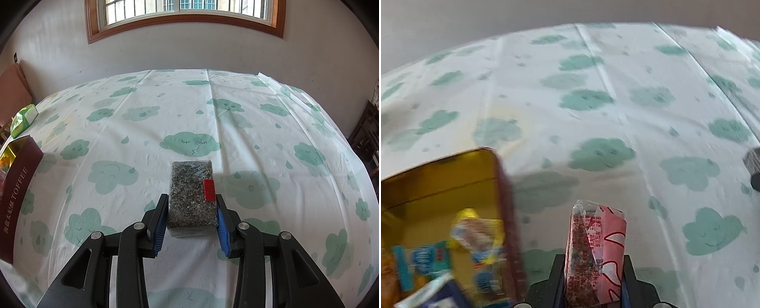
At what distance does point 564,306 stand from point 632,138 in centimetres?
21.0

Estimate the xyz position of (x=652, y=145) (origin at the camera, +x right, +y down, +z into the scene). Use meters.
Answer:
(0.089, -0.011, 0.261)

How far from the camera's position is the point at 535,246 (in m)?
0.199

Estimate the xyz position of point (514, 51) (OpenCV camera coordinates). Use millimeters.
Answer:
(-104, -190, 422)

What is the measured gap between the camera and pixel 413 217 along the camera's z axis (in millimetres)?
223

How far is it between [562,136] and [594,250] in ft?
0.625

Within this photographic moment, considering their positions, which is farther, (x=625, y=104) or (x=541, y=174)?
(x=625, y=104)

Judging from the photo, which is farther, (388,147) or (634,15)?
(634,15)

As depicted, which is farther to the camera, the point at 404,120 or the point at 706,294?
the point at 404,120

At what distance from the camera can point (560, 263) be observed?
10.0 cm

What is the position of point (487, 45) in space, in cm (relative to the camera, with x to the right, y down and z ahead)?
(-17.4, -23.2, 46.2)

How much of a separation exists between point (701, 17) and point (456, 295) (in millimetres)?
1426

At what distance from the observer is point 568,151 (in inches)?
10.32

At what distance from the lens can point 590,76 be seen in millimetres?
351

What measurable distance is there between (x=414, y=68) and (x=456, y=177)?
40.3cm

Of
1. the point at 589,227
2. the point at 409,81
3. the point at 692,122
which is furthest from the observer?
the point at 409,81

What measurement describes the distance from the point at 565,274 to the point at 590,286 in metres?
0.012

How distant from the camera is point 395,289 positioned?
0.165m

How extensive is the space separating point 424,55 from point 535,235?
49.63 inches

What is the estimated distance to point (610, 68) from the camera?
0.363m

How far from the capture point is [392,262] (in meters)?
0.177

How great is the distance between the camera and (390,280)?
0.164 metres

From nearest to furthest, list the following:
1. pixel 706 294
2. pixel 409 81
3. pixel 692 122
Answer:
pixel 706 294
pixel 692 122
pixel 409 81
